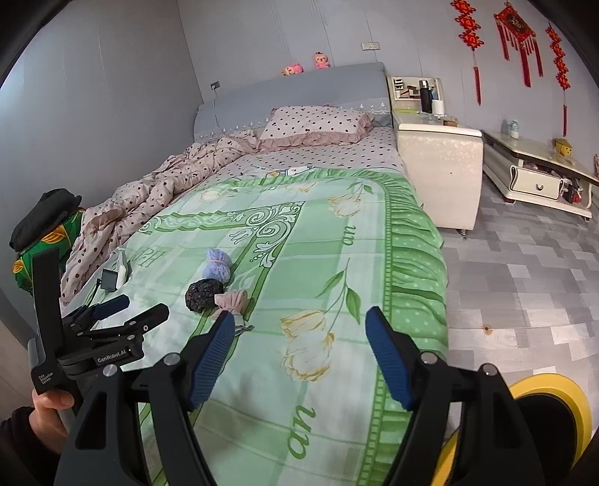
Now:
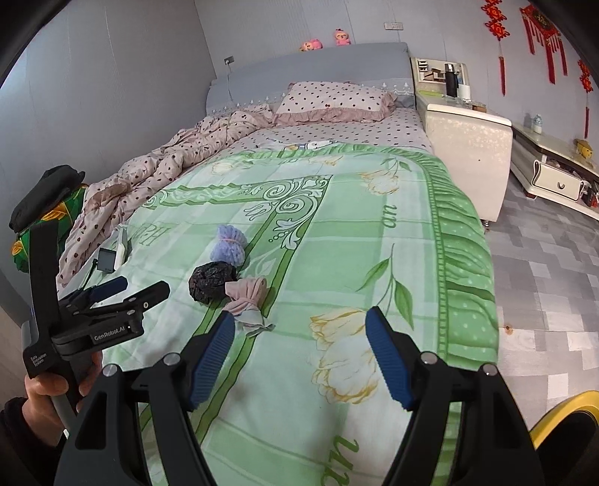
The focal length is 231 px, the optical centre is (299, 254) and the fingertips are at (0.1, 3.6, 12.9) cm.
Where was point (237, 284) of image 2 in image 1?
[224, 296]
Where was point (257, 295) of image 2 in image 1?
[239, 303]
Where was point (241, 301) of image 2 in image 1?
[227, 308]
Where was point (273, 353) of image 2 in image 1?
[252, 347]
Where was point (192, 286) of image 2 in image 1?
[188, 299]
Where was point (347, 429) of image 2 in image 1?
[306, 400]
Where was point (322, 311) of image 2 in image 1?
[289, 313]
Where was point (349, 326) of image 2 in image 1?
[309, 324]
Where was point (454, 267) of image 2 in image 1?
[400, 274]
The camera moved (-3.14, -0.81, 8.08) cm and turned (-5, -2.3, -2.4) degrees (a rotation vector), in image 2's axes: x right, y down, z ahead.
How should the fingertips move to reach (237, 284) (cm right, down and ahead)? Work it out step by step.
In image 1: (224, 296)
Lens distortion: too large to triangulate
Depth ≈ 29.6 cm
Right of the camera ≈ -8.1 cm
Down from the camera ≈ 4.0 cm
From the fingertips = (right, down, depth) − fingertips = (-8.1, 4.0, 29.6) − (0.1, 3.6, 12.9) = (-8.2, 0.4, 16.7) cm
If I closed now, would that point be between the fingertips? no
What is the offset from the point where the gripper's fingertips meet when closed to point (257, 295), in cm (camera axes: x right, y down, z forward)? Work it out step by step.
In image 1: (239, 303)
Lens distortion: too large to triangulate
Depth ≈ 29.6 cm
Right of the camera = (x − centre x) × depth ÷ focal length = (257 − 299) × 29.6 ÷ 231 = -5.4 cm
Down from the camera = (y − centre y) × depth ÷ focal length = (295 − 254) × 29.6 ÷ 231 = 5.3 cm
From the fingertips = (right, down, depth) − fingertips = (-5.4, 5.3, 29.6) − (0.1, 3.6, 12.9) = (-5.5, 1.7, 16.7) cm
If I closed now, would that point be between the fingertips? no
